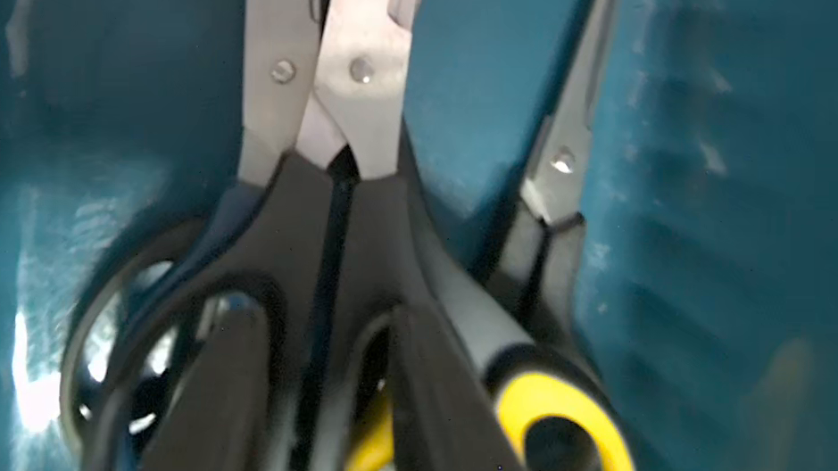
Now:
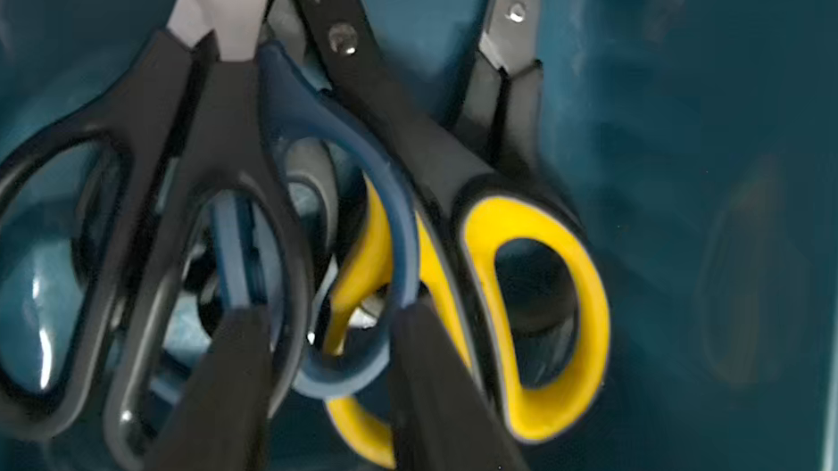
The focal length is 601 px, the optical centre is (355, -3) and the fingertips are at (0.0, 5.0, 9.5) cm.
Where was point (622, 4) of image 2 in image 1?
[670, 166]
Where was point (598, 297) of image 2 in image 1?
out of view
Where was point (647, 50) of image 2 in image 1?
[690, 218]
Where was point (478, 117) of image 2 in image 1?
[515, 271]
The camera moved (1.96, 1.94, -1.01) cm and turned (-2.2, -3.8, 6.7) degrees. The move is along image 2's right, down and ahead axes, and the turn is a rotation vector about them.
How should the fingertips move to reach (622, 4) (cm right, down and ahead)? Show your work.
Same point in image 1: (670, 166)
Lens distortion: small
Without the rotation = (670, 166) rotated by (2.2, 3.8, -6.7) degrees = (737, 106)
Parallax in x = 737 - 622 = 115 px
Pixels from centre = 737 - 355 = 382 px
Depth = (focal length * move right - pixels from centre * move ahead) / parallax = (601 * 1.96 - 382 * (-1.01)) / 115 = (1177.96 - (-385.82)) / 115 = 1563.78 / 115 = 13.6 cm
Right of the camera = (x - centre x) * depth / focal length = (622 - 355) * 13.6 / 601 = 6.0 cm
Down from the camera = (y - centre y) * depth / focal length = (4 - (-3)) * 13.6 / 601 = 0.2 cm
Offset = (right, down, depth) - fingertips = (6.0, 0.2, 13.6) - (0.0, 5.0, 9.5) = (6.0, -4.8, 4.1) cm
Between the fingers? no
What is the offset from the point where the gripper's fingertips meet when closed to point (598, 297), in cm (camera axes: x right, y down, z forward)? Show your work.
Same point in image 1: out of view, so can't triangulate
Depth ~ 13.3 cm
Right of the camera ~ 5.4 cm
Down from the camera ~ 6.2 cm
Offset = (right, down, depth) - fingertips = (5.4, 6.2, 13.3) - (0.0, 5.0, 9.5) = (5.4, 1.2, 3.8) cm
Between the fingers? no
